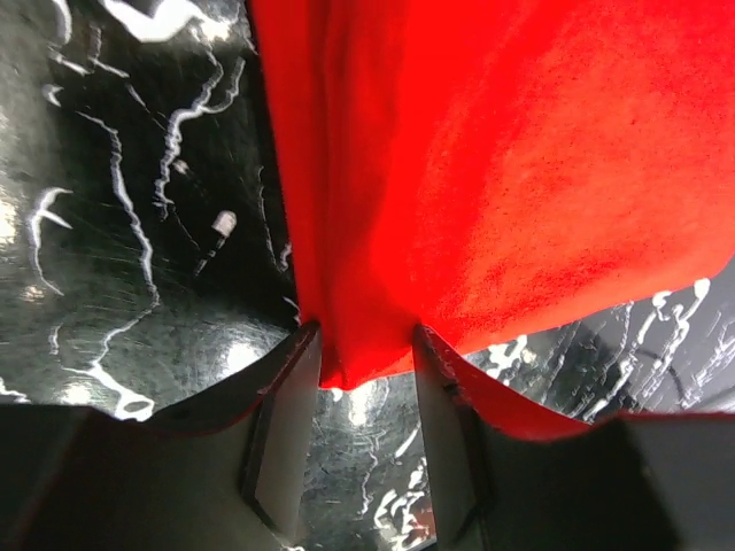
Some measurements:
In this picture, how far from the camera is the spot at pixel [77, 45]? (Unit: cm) about 8.5cm
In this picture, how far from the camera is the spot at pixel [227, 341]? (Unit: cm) about 13.9cm
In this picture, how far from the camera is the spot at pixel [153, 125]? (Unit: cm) about 9.8cm
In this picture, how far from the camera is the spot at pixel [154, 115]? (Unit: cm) about 9.7cm
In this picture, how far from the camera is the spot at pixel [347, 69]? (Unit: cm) about 10.1cm
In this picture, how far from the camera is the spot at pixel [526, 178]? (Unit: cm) about 13.0cm
